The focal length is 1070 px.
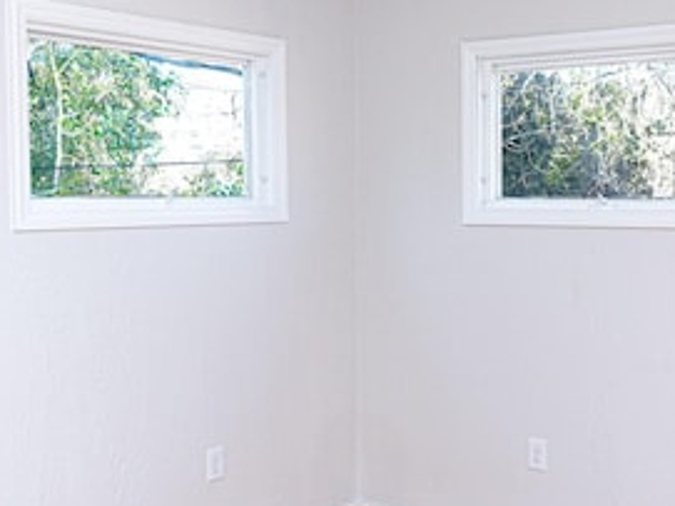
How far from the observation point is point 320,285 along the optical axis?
4517mm

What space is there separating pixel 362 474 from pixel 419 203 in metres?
1.23

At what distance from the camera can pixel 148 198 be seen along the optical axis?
394 centimetres

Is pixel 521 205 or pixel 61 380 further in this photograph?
pixel 521 205

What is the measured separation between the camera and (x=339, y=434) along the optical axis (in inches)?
182

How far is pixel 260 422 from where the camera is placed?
4.27 m

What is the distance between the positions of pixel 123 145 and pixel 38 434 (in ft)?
3.37

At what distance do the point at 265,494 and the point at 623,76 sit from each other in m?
2.15

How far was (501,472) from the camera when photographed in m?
4.25

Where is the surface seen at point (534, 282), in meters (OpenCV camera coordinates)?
(0.77, 0.12, 4.12)

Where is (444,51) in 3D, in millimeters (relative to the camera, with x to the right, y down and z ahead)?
(440, -826, 4334)

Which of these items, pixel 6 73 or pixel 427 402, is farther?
pixel 427 402

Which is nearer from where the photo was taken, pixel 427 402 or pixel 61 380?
pixel 61 380

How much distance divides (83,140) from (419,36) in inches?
58.3

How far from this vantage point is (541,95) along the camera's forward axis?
4182 mm

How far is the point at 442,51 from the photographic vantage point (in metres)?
4.34

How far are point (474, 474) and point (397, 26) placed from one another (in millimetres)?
1886

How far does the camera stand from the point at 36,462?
3509 millimetres

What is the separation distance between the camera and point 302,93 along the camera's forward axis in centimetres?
439

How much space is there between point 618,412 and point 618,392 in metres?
0.07

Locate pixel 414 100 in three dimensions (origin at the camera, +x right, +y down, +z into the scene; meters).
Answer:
(0.33, -0.64, 4.44)
